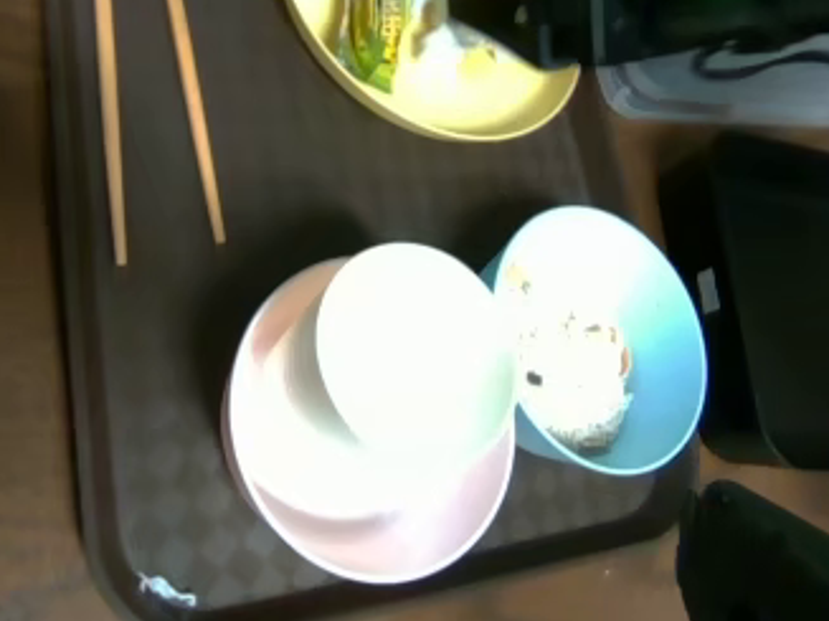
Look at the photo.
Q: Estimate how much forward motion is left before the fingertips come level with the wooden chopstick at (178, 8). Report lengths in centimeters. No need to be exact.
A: Along where the gripper points, the separation between its tips and the wooden chopstick at (178, 8) is 32 cm.
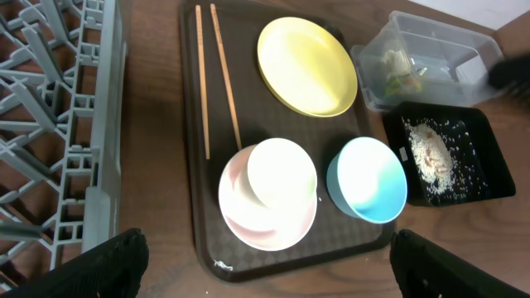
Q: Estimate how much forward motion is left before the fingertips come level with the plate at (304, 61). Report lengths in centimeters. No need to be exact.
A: Along where the gripper points, the separation between its tips and the plate at (304, 61) is 40 cm.
